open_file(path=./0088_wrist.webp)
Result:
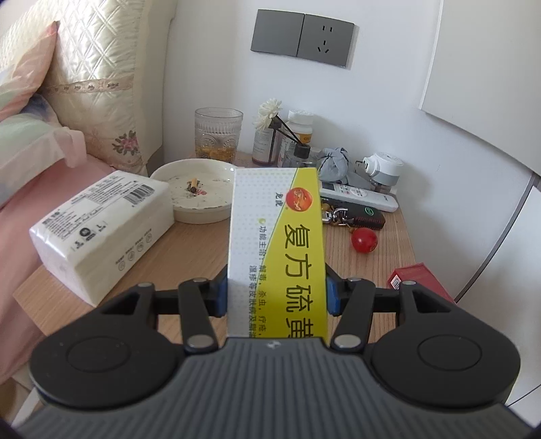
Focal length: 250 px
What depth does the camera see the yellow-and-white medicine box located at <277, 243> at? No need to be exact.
~11 cm
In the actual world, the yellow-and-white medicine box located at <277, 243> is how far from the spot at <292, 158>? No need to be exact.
~30 cm
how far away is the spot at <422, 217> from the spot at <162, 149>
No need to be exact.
~60 cm
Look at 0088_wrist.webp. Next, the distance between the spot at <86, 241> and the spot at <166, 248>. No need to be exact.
~10 cm
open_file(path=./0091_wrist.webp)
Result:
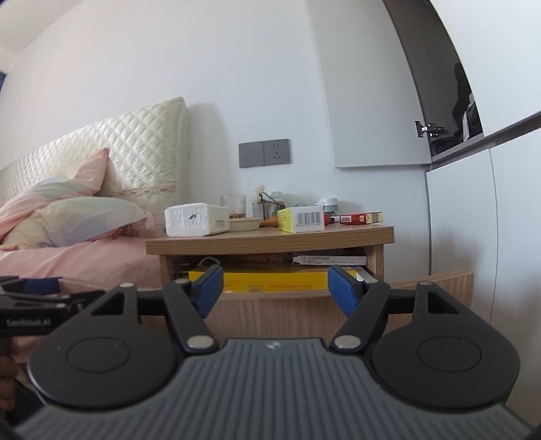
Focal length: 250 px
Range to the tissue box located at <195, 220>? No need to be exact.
~43 cm
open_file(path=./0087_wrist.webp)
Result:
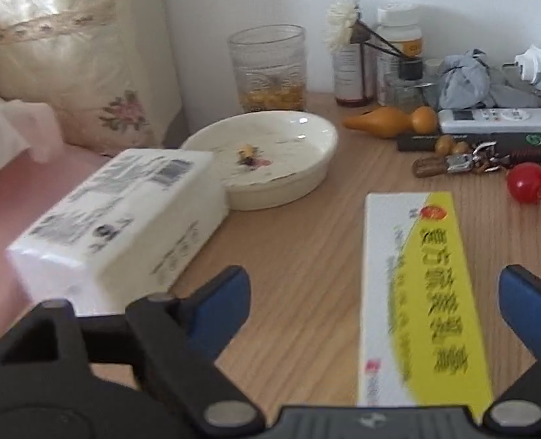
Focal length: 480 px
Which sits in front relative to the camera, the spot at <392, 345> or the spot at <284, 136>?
The spot at <392, 345>
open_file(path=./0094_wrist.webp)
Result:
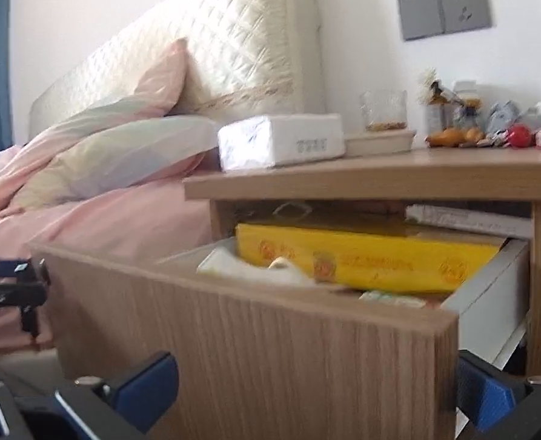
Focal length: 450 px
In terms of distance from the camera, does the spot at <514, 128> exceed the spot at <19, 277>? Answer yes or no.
Yes
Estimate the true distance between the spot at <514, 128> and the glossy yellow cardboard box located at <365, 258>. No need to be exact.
~26 cm
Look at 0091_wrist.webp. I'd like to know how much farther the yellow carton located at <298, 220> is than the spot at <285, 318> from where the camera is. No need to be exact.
~22 cm
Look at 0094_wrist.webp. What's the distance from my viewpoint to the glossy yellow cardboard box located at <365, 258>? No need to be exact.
~40 cm
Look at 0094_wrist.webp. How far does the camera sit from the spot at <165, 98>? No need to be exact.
~96 cm
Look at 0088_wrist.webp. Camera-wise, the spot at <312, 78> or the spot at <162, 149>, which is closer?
The spot at <312, 78>
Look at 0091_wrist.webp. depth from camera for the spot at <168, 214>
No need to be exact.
~44 cm
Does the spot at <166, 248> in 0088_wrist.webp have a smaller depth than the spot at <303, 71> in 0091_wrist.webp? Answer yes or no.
Yes
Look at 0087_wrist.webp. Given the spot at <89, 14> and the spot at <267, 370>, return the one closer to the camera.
The spot at <267, 370>
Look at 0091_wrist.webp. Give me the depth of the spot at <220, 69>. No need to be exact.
~87 cm
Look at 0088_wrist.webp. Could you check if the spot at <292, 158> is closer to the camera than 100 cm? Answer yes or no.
Yes
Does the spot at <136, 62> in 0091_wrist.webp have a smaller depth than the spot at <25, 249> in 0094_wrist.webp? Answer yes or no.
No
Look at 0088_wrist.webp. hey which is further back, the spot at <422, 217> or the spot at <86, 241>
The spot at <422, 217>
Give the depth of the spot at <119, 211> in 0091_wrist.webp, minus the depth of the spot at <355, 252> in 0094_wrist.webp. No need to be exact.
14 cm
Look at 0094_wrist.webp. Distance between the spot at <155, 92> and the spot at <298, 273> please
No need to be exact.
~70 cm
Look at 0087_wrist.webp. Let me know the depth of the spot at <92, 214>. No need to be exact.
~29 cm
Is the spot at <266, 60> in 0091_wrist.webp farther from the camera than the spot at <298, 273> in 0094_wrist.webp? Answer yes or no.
Yes
